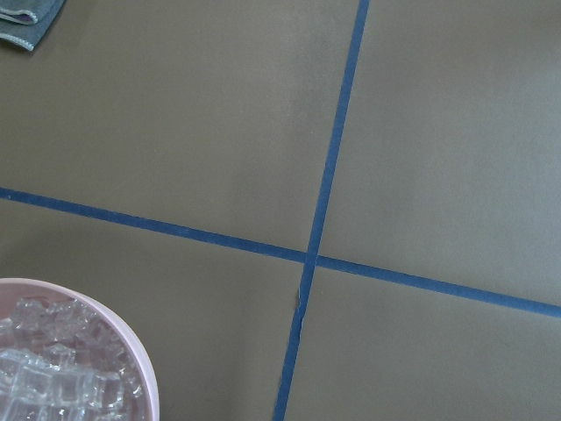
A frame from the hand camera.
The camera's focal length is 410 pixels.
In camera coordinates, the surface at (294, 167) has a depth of 15.2 in.
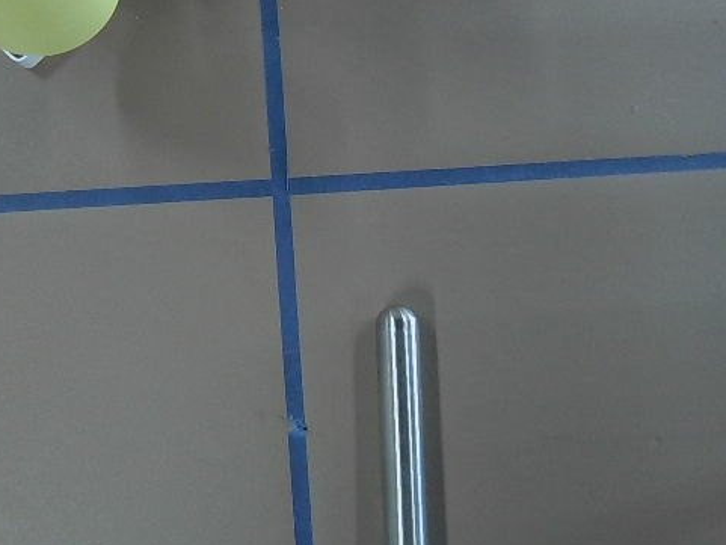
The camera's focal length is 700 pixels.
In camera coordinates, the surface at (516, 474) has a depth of 15.9 in.
